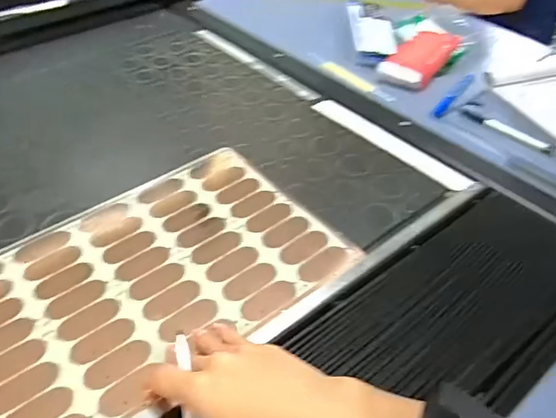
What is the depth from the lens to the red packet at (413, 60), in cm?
74.1
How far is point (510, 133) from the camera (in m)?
0.621
